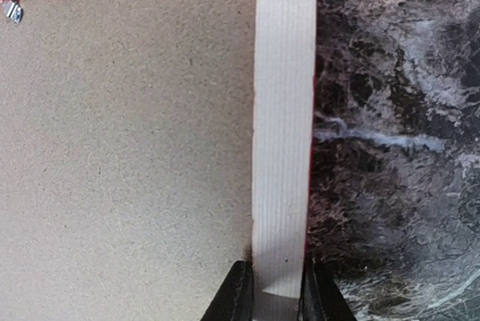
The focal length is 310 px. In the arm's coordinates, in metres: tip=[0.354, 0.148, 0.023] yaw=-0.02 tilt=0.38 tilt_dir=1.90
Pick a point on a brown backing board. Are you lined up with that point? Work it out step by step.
Brown backing board: at (128, 61)
Where the gripper would land: (281, 263)
Error right in the picture ~ -0.057 m
Error up in the picture ~ 0.072 m
Picture right, in the arm's axes = (cos(yaw), sin(yaw)) = (cos(-0.02), sin(-0.02)) = (1.000, -0.020)
Picture up, in the arm's axes = (-sin(yaw), cos(yaw)) = (0.020, 1.000)
Move = error right * picture right + error up * picture up = -0.057 * (1.000, -0.020) + 0.072 * (0.020, 1.000) = (-0.056, 0.073) m
Target = tip + move = (0.354, 0.148) + (-0.056, 0.073) = (0.298, 0.221) m
Length of the move = sqrt((-0.056)**2 + 0.073**2) = 0.092 m
Lined up (within 0.02 m)? 0.092 >= 0.02, so no
